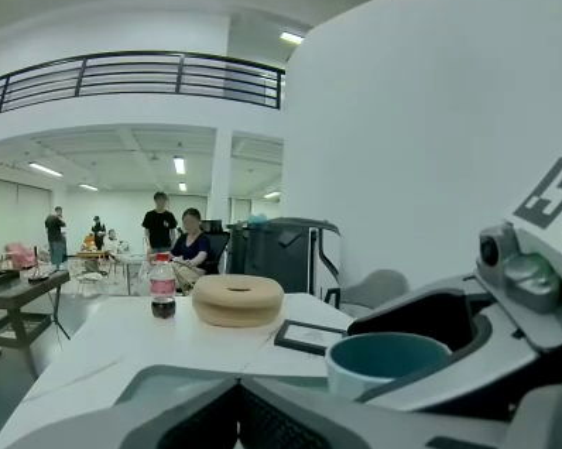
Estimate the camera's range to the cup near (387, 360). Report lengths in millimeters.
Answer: 143
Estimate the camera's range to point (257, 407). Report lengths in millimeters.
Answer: 70
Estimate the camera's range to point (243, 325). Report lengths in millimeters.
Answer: 436
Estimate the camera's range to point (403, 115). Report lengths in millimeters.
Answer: 1440
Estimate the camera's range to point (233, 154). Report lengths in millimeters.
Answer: 3856
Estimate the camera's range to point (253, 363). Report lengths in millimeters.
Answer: 310
